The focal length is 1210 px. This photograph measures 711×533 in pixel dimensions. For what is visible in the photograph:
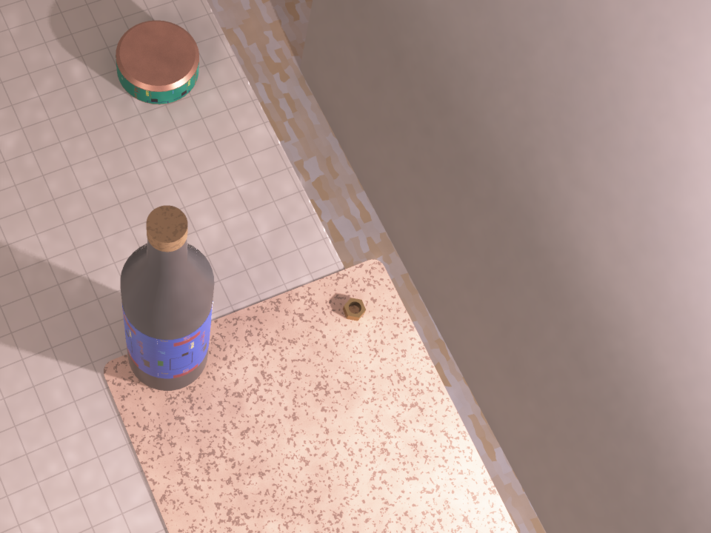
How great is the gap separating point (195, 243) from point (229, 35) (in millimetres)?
1166

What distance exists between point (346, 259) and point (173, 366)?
3.578ft

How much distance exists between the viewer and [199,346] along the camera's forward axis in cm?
106.1

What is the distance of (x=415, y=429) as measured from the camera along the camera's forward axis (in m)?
1.162

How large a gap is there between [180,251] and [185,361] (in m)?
0.197

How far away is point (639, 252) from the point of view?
139.5cm

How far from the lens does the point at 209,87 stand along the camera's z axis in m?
1.273

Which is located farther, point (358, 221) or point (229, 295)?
point (358, 221)

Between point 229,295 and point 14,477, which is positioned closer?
point 14,477

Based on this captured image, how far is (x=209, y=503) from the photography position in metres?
1.108

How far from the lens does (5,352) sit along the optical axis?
1.136 m

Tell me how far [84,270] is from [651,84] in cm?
60.4

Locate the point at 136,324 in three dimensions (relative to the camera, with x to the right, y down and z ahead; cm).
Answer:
(-18.0, 4.8, 99.3)

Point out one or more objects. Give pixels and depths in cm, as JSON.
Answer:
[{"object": "nut", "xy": [357, 303], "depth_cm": 119.6}, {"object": "bottle", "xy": [167, 304], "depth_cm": 95.5}]

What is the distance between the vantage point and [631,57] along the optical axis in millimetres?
1261

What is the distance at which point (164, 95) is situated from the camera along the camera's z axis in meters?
1.237

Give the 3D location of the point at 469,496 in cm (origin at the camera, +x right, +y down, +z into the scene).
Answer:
(10.8, 21.8, 114.4)

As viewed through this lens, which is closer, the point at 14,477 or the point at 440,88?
the point at 14,477
